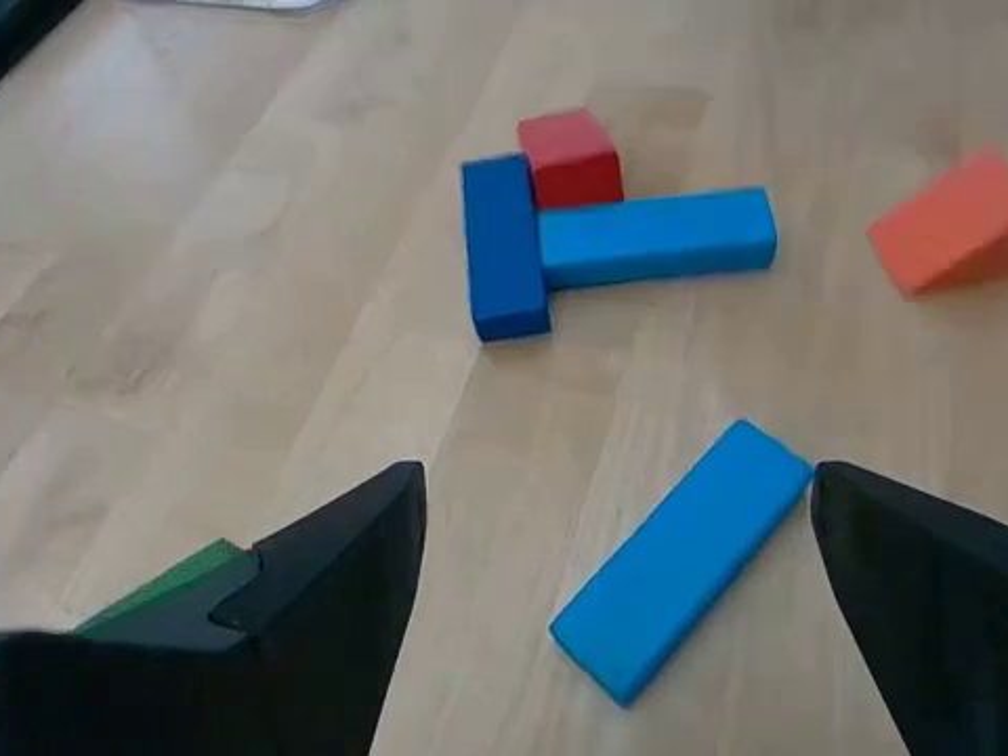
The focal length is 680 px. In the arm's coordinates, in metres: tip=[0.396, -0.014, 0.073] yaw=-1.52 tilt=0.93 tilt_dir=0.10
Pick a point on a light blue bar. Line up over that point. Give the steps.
Light blue bar: at (681, 559)
Going straight down, the gripper lands at: (613, 611)
Error right in the picture: about 0.017 m
Error up in the picture: about 0.012 m
Picture right, in the arm's axes = (cos(yaw), sin(yaw)) = (cos(-1.52), sin(-1.52)) = (0.051, -0.999)
Picture up, in the arm's axes = (-sin(yaw), cos(yaw)) = (0.999, 0.051)
Move = error right * picture right + error up * picture up = 0.017 * (0.051, -0.999) + 0.012 * (0.999, 0.051) = (0.013, -0.016) m
Target = tip + move = (0.396, -0.014) + (0.013, -0.016) = (0.409, -0.030) m
Length of the move = sqrt(0.013^2 + (-0.016)^2) = 0.021 m
Already lined up (within 0.02 m)? 0.021 >= 0.02, so no
